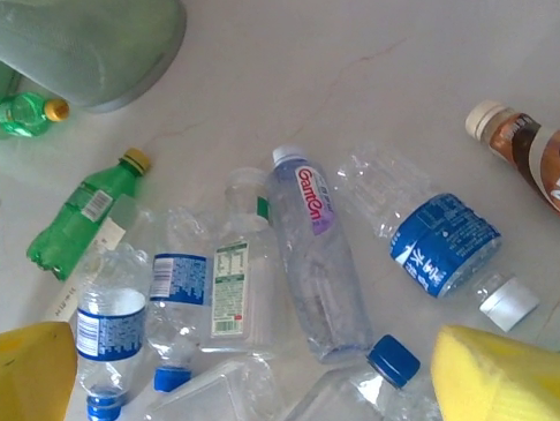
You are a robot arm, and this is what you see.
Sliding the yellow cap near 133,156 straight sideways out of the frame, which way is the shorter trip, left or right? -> left
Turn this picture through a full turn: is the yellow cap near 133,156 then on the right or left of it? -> left
